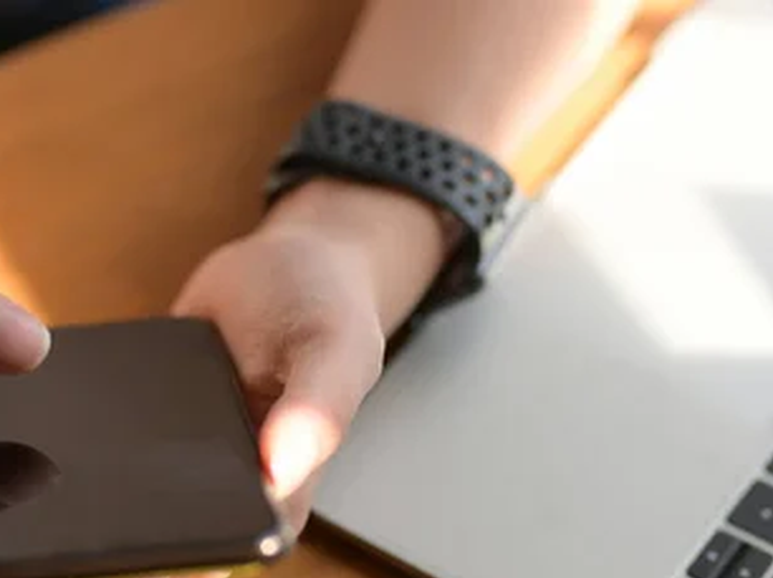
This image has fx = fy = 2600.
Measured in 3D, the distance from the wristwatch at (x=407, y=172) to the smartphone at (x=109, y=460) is 15 centimetres.
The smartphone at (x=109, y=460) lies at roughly 55 centimetres from the camera.
